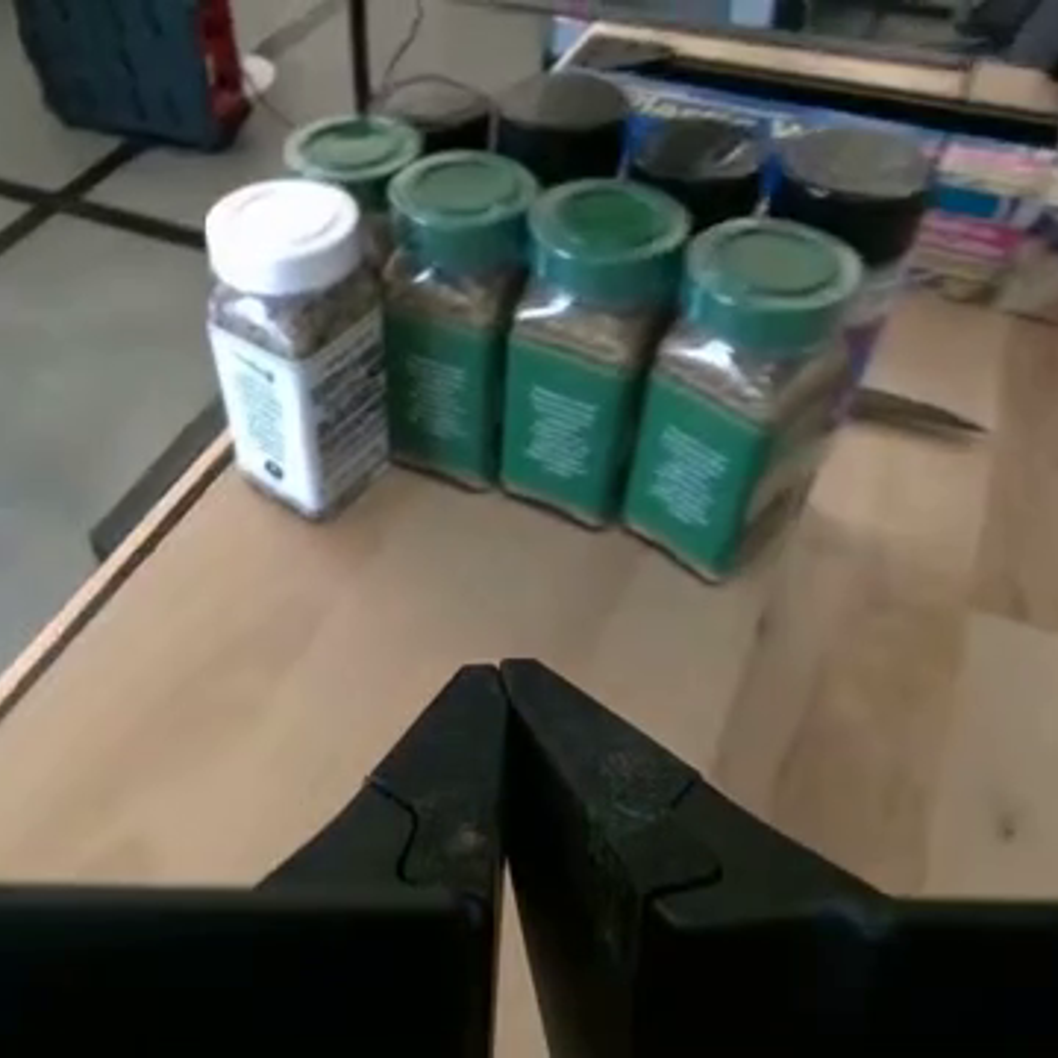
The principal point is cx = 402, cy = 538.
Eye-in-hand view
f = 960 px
Question: How many centimeters is the round white lid from the camera along each axis? The axes are x forward, y left, z up; give signed x, y, z.
Answer: (27.4, 3.3, 9.1)

